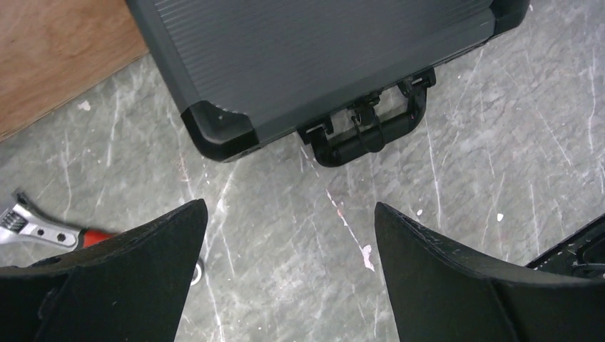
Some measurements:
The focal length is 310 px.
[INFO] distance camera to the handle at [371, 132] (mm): 339
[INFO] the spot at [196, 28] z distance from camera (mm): 244
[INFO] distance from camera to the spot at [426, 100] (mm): 339
